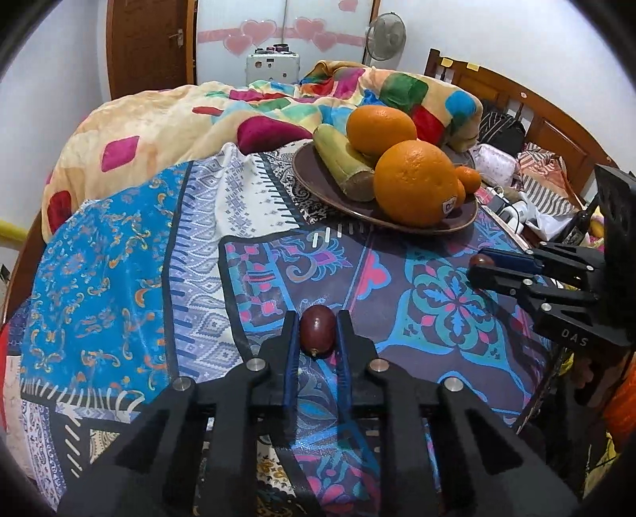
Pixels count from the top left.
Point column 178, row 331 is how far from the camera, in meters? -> Roughly 0.120 m.
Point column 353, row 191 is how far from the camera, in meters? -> Roughly 0.188 m.
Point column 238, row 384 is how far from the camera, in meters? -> Roughly 0.067 m.
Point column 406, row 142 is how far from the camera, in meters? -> Roughly 0.153 m.
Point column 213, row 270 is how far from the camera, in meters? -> Roughly 0.150 m.
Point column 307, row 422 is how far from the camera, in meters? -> Roughly 0.095 m.
